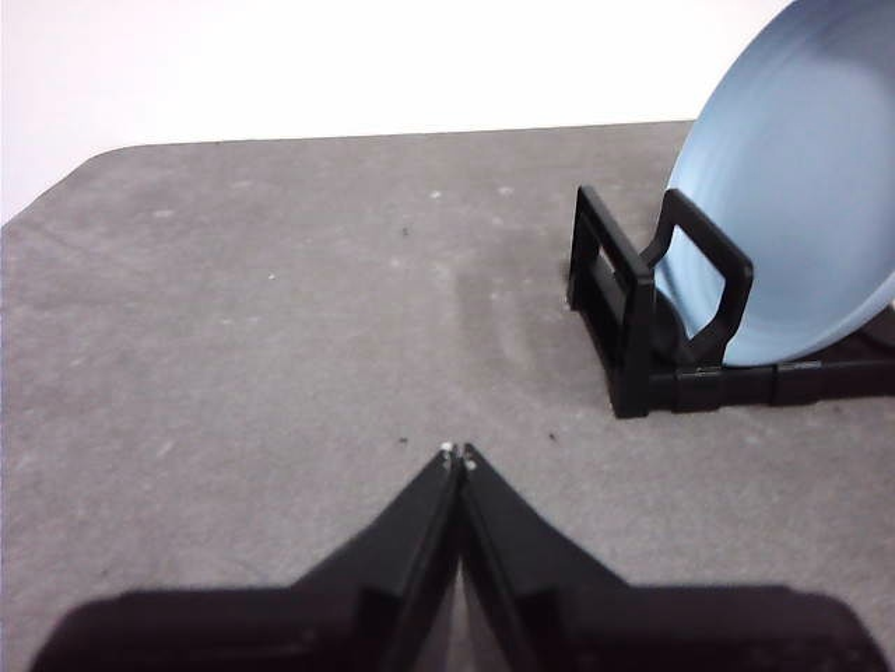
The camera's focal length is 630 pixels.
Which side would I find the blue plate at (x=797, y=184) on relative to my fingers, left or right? Right for the blue plate at (x=797, y=184).
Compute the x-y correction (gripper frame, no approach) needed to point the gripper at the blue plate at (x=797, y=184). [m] It's 0.18 m right and 0.03 m up in the gripper's frame.
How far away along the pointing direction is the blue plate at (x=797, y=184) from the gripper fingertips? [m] It's 0.24 m.
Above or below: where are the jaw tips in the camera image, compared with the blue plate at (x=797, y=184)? The jaw tips appear below the blue plate at (x=797, y=184) in the camera image.
